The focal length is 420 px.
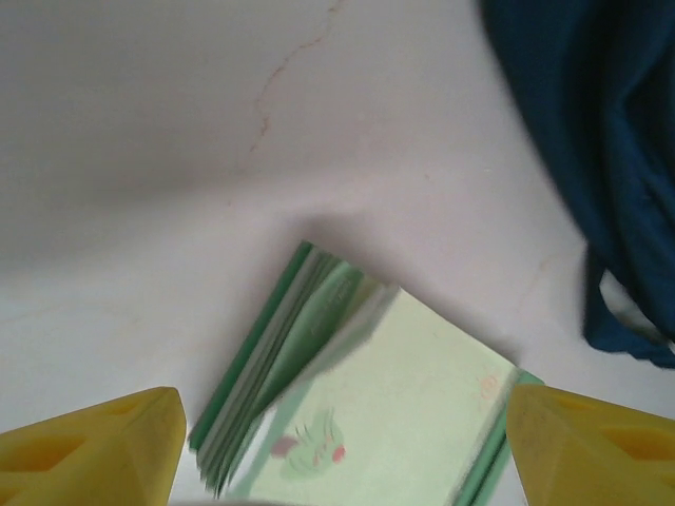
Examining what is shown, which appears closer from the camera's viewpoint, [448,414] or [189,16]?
[189,16]

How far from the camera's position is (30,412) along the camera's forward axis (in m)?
0.132

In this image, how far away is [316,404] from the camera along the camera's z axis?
0.153m

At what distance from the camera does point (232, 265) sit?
15.2 centimetres

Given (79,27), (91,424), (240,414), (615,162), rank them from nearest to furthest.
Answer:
(91,424)
(79,27)
(240,414)
(615,162)

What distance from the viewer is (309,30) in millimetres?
152

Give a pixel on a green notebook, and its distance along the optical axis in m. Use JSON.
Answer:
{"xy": [390, 411], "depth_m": 0.172}

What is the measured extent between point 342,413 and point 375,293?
0.162ft

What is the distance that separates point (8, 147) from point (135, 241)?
1.71 inches

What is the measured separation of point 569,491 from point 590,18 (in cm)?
16.6

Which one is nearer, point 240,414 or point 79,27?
point 79,27

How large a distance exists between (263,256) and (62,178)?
69 millimetres

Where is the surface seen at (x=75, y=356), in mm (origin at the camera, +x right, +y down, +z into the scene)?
(-86, 34, 135)

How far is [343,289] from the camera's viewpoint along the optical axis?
15.1cm

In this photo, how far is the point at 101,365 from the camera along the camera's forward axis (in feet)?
0.455

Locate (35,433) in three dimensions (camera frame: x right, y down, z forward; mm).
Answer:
(-52, 31, 71)

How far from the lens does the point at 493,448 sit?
0.663 feet

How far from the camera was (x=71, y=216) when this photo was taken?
0.129 metres
